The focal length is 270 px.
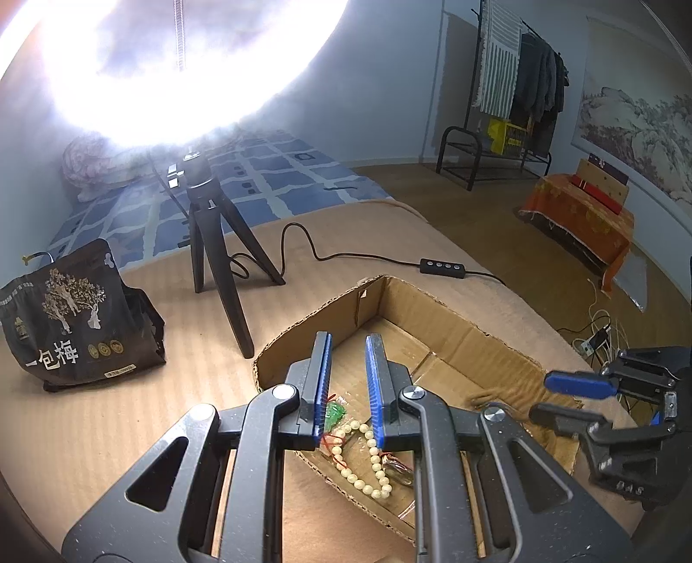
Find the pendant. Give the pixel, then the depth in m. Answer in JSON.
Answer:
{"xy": [334, 412], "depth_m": 0.206}

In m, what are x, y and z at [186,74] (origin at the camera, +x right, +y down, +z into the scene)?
(-0.120, -0.149, 0.129)

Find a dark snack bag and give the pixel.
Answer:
[74, 316]

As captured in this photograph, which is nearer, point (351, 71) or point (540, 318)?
point (540, 318)

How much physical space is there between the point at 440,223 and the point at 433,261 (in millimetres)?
908

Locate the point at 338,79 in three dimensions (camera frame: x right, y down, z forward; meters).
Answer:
(-0.049, -1.134, 1.267)

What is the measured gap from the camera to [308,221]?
46.3cm

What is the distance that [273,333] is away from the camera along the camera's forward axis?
0.282 meters

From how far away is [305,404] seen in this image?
0.075m

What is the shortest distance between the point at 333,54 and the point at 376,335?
164.0 centimetres

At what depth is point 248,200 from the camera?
1.828 ft

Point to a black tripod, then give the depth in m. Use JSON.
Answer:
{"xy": [212, 260], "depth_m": 0.223}

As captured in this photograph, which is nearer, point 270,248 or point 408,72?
point 270,248

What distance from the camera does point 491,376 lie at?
221 mm

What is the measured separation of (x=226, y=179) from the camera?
2.151ft

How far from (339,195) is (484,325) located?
0.415 m

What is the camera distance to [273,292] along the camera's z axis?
331 mm

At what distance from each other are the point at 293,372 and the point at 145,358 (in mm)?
232

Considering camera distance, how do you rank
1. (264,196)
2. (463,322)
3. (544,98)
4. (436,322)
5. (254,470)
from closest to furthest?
(254,470) → (463,322) → (436,322) → (264,196) → (544,98)

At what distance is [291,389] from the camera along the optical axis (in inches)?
3.11
